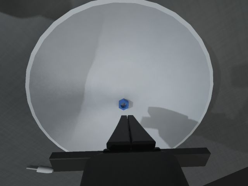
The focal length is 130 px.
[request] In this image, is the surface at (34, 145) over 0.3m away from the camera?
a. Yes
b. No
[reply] b.
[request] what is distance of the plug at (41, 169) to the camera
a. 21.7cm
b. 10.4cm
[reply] a.
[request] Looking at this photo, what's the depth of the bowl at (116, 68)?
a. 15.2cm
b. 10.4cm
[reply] a.
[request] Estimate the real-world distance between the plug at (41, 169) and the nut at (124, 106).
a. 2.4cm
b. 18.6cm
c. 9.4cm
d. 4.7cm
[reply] b.
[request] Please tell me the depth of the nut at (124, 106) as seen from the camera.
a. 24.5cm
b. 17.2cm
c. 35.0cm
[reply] b.
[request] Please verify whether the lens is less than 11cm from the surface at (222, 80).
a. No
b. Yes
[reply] a.
